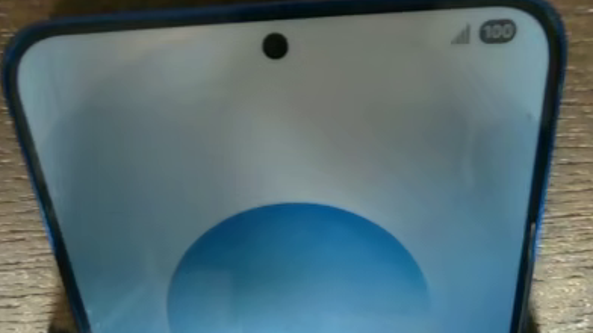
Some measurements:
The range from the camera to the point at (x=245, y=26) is 6.3 cm.
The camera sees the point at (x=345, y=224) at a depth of 7.4 cm.
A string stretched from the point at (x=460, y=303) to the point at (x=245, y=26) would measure 5.5 cm.
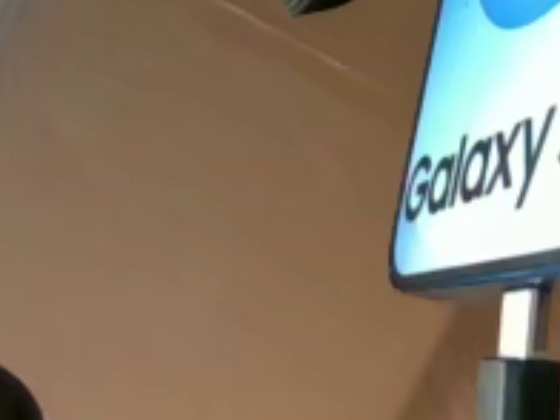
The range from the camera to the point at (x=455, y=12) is 11.6 cm.
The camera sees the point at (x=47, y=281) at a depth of 88.7 cm.
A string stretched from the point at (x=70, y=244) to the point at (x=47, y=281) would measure 3.9 cm.
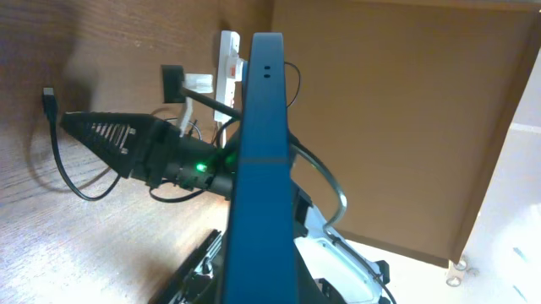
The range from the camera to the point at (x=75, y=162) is 31.6 cm.
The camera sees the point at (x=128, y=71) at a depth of 36.7 cm.
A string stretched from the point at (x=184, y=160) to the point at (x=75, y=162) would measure 13.3 cm.
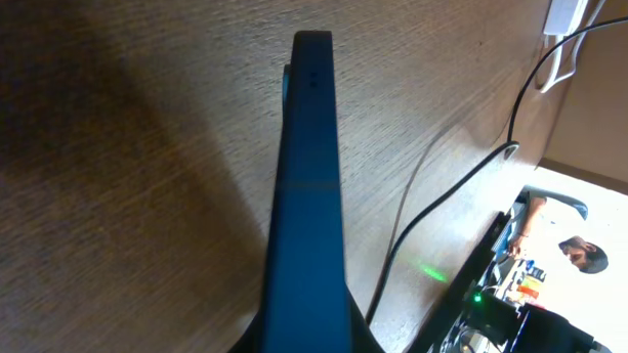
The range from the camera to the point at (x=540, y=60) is 42.0 cm.
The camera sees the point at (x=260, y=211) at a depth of 14.0 cm.
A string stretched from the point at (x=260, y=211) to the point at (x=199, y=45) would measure 6.9 cm.
